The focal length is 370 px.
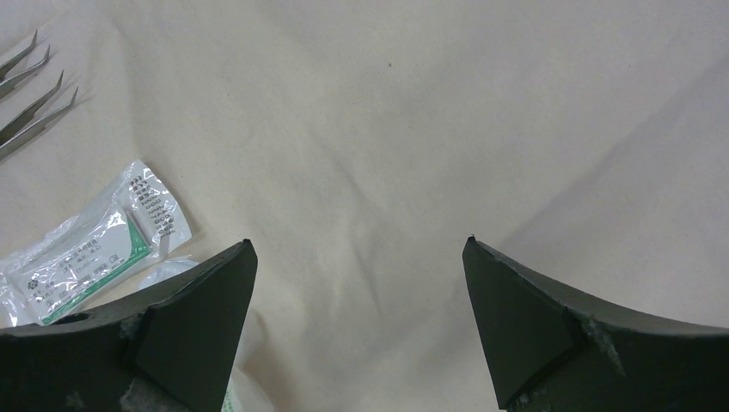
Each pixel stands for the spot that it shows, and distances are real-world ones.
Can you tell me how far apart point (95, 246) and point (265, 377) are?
0.133 m

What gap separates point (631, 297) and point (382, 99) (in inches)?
8.39

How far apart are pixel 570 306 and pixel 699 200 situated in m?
0.252

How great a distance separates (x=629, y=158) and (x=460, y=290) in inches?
5.73

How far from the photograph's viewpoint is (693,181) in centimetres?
25.0

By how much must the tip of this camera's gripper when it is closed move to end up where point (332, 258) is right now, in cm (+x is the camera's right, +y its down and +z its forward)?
(-1.8, 1.6, 9.0)

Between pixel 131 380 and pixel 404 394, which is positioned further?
pixel 404 394

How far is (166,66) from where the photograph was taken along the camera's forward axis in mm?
235

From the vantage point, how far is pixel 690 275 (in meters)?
0.250

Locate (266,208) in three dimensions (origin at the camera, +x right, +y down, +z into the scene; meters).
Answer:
(-0.062, 0.000, 0.237)

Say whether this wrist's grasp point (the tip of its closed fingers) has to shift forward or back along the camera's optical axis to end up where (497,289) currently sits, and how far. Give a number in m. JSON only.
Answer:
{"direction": "back", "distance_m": 0.036}

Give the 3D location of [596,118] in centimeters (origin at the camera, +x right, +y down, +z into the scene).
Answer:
(15.7, -6.0, 24.8)

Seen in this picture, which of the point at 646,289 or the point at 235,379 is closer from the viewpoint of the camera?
the point at 235,379

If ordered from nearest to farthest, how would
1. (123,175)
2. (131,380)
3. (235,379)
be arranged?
(131,380) → (235,379) → (123,175)

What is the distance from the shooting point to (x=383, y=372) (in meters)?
0.240

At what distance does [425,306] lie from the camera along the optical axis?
0.242 meters

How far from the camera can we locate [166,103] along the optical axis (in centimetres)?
23.5

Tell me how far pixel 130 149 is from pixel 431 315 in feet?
0.721

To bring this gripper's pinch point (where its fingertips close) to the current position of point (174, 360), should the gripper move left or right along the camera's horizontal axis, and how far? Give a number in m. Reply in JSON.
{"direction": "left", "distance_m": 0.042}

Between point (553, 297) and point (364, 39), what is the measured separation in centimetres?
20.7

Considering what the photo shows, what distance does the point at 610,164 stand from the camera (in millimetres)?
248

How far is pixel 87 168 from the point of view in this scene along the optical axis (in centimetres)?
23.3

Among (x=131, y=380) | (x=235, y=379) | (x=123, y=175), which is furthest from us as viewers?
(x=123, y=175)

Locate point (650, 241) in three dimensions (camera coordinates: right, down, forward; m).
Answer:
(0.194, 0.023, 0.249)

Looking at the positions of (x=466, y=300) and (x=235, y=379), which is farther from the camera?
(x=466, y=300)

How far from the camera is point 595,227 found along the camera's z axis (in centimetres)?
24.7

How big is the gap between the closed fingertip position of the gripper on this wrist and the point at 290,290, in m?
0.105
